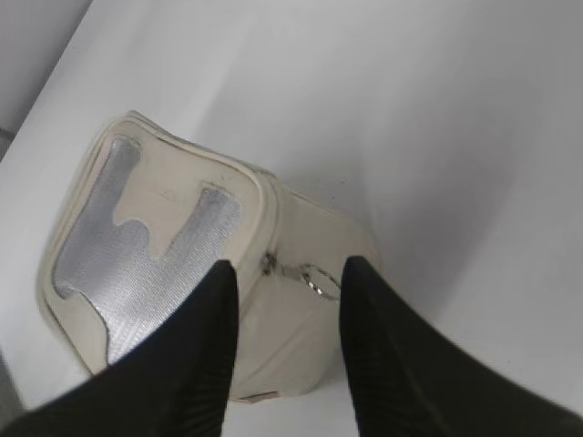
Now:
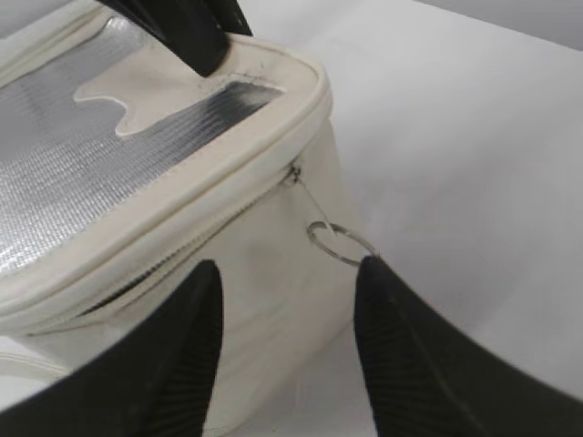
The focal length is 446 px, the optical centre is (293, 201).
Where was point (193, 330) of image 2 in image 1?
on the gripper
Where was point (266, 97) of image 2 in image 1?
[236, 210]
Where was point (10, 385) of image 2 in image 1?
hidden
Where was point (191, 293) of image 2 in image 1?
on the gripper
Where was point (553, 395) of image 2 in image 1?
on the gripper
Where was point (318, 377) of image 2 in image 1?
hidden
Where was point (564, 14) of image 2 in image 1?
out of view
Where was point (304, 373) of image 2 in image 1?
hidden
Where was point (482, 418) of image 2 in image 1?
on the gripper
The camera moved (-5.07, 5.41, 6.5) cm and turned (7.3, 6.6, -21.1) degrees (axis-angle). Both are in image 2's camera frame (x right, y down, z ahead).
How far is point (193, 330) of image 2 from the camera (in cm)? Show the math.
Match in image 1: it moves with the camera, so can't triangulate
Depth ~ 9.2 cm
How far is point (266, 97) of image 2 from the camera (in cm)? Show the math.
Match in image 1: (236, 210)
Lens distortion: small
Corrected for the turn = (236, 210) rotated by (-7.3, -6.6, 21.1) degrees = (173, 235)
Shift in y = 235 - 97 = 138 px
Pixels from centre = 235 - 201 = 34 px
Depth = (focal length * move down - pixels from centre * move ahead) / shift = (446 * 5.41 - 34 * 6.5) / 138 = (2412.86 - 221) / 138 = 2191.86 / 138 = 15.9 cm
